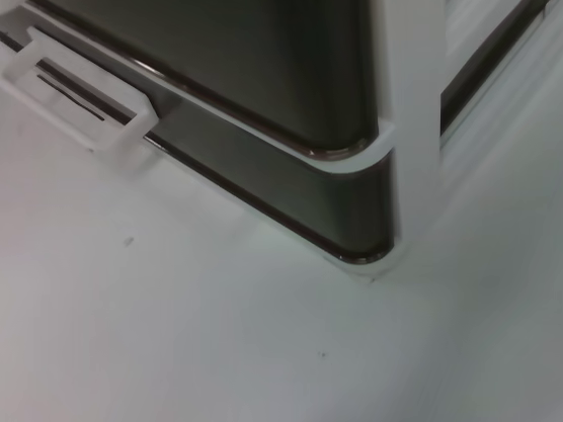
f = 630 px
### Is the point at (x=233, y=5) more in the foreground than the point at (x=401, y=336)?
yes

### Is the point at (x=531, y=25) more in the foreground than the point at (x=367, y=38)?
no

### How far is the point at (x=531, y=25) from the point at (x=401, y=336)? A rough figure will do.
0.17 m

